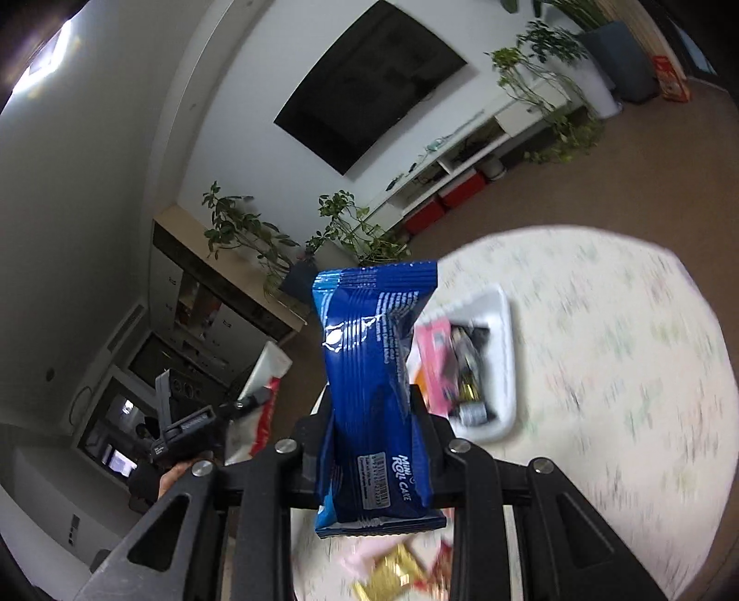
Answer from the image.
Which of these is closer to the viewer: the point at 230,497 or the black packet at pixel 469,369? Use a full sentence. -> Between the point at 230,497 and the black packet at pixel 469,369, the one that comes first in depth is the point at 230,497.
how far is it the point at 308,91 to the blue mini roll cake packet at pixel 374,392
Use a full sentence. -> The Euclidean distance from the point at 308,91 to the blue mini roll cake packet at pixel 374,392 measures 231.9 centimeters.
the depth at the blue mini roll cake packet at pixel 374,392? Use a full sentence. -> The blue mini roll cake packet at pixel 374,392 lies at roughly 9.9 centimeters from the camera.
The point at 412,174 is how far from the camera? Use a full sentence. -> From the viewpoint of this photo, the point at 412,174 is 172.2 centimeters away.
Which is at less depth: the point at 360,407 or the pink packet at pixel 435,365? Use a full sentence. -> For the point at 360,407 versus the pink packet at pixel 435,365, closer to the camera is the point at 360,407.
